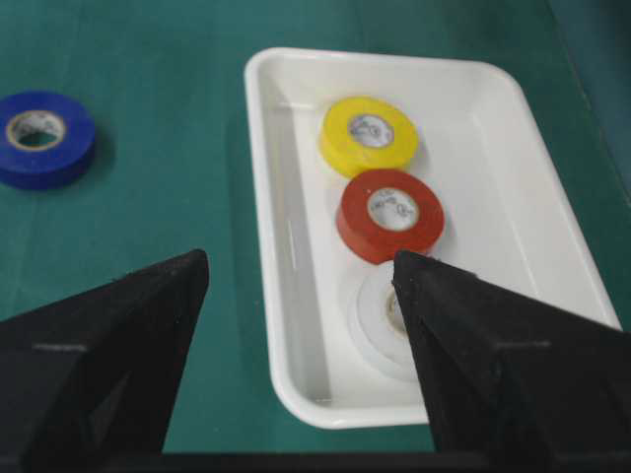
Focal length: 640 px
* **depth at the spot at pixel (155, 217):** 42 cm
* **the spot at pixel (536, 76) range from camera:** 59 cm
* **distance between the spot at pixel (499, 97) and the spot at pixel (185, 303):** 43 cm
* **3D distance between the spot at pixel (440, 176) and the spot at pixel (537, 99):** 15 cm
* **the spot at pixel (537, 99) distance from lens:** 57 cm
